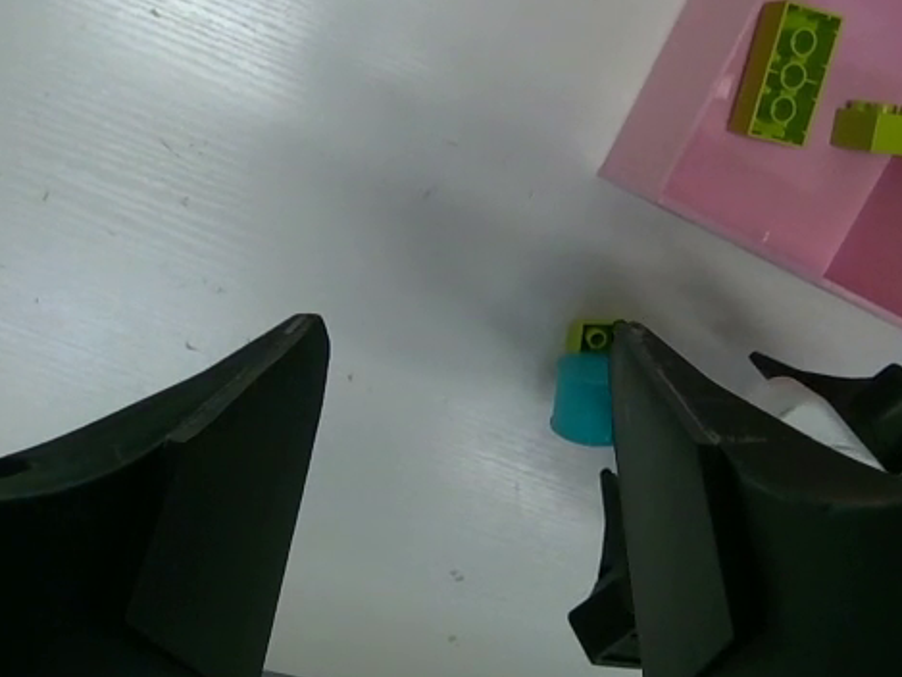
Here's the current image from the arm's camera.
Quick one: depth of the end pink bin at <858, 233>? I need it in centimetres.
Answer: 40
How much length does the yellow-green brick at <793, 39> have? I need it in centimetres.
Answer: 6
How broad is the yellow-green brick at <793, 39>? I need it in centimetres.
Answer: 4
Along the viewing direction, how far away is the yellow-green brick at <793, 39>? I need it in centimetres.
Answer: 35
